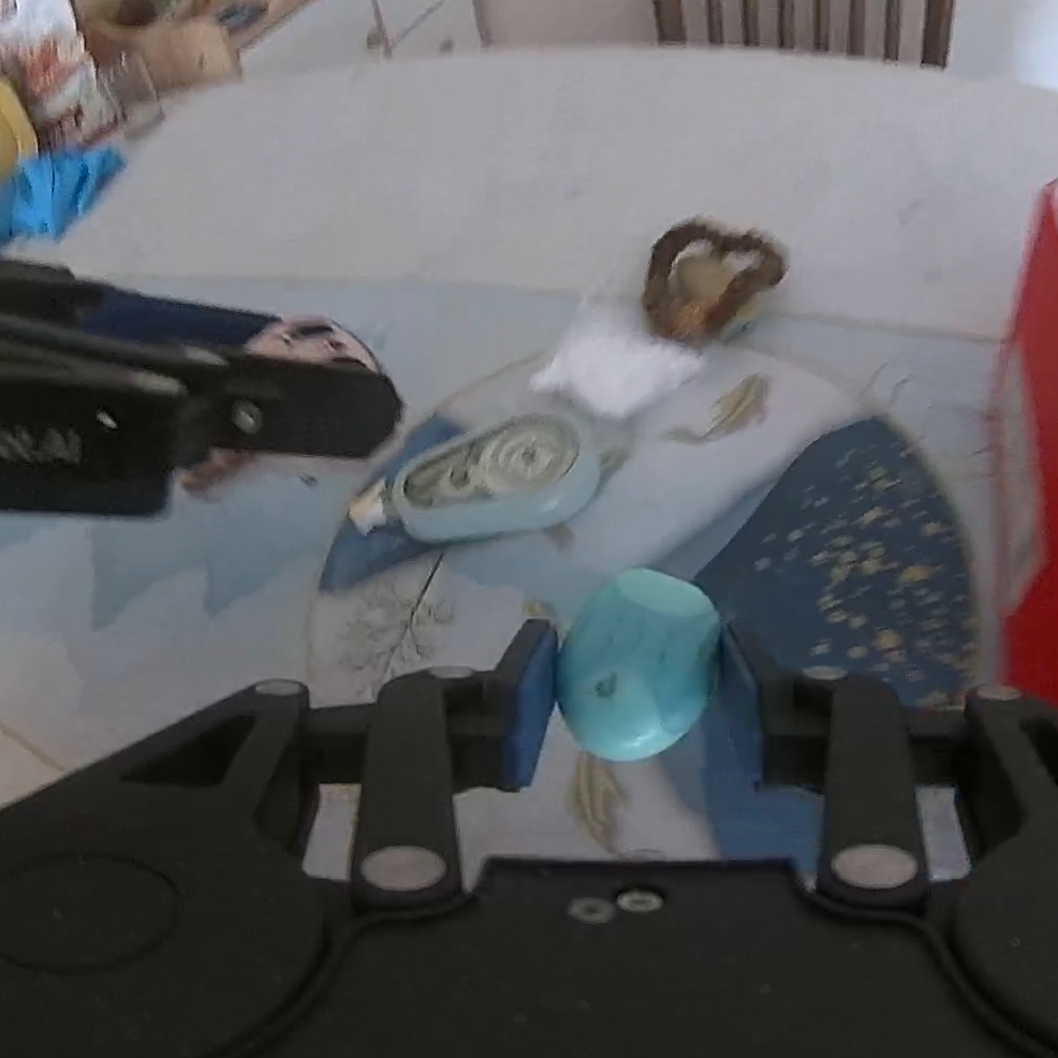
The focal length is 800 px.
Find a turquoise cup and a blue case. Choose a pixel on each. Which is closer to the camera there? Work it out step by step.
Turquoise cup: pixel (638, 665), depth ~ 13.5 cm
Blue case: pixel (499, 478), depth ~ 30.1 cm
Comparison: 13.5 < 30.1
Closer to the camera: turquoise cup
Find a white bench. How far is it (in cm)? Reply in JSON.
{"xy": [467, 150], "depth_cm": 49.4}
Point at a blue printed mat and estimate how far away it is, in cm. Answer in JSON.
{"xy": [123, 579], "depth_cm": 30.5}
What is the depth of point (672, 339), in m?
0.36
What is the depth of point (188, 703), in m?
0.27
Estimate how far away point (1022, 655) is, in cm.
22.2
